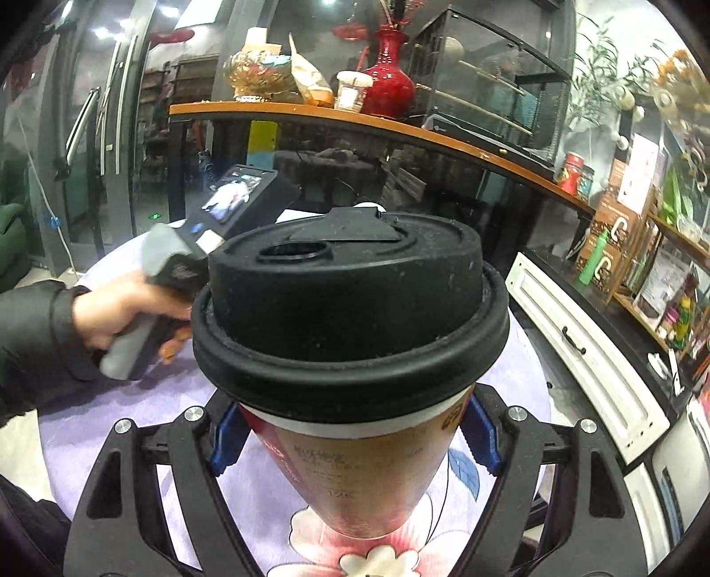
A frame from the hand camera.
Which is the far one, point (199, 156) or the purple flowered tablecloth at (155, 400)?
point (199, 156)
